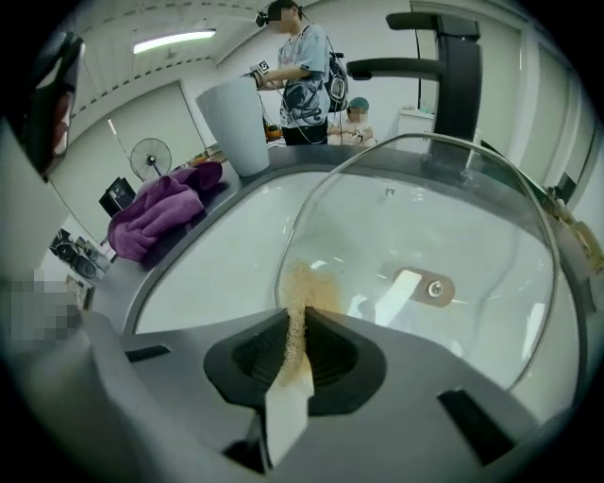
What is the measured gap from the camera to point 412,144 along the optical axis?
129.1 cm

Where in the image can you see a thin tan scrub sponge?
[305, 288]

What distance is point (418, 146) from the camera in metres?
1.262

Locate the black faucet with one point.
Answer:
[461, 75]

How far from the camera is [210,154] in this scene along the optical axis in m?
2.870

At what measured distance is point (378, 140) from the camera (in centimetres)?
184.3

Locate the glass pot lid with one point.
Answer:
(430,212)
